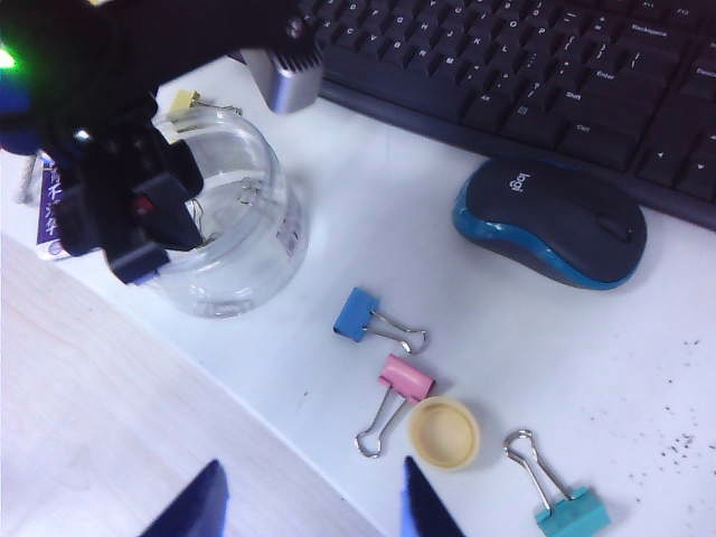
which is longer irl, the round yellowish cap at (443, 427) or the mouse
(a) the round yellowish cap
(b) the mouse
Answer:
(b) the mouse
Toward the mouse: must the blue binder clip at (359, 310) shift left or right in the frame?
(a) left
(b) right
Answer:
(b) right
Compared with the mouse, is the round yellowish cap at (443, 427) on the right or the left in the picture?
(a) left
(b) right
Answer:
(a) left
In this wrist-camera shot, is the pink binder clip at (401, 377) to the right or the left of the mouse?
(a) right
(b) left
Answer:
(b) left
